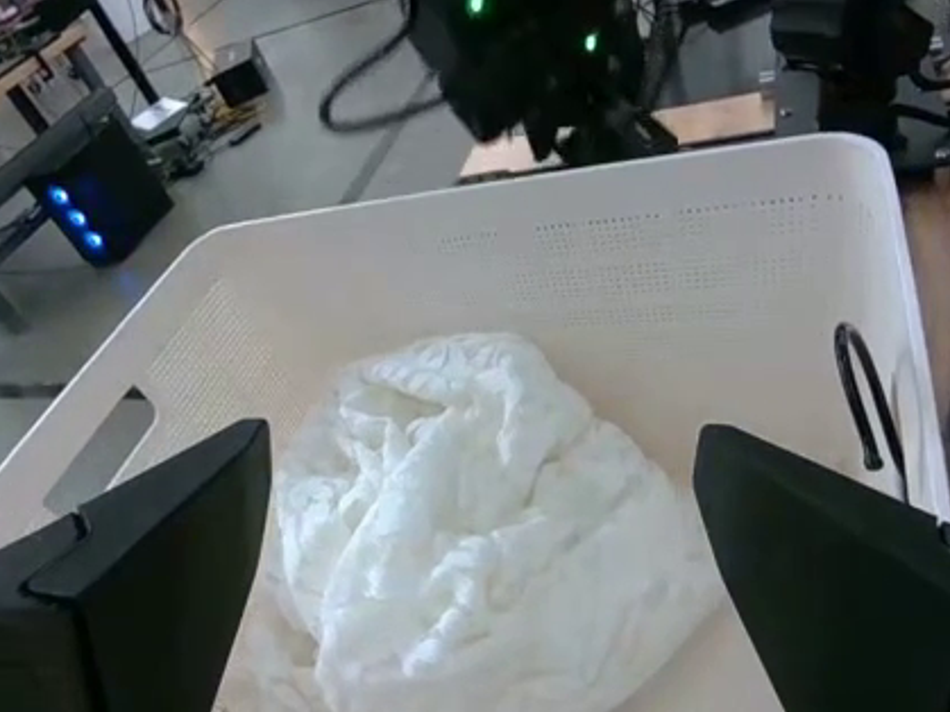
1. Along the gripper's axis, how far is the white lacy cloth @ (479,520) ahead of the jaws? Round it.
Roughly 0.17 metres.
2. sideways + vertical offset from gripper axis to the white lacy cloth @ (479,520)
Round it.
Right by 0.01 metres, down by 0.12 metres.
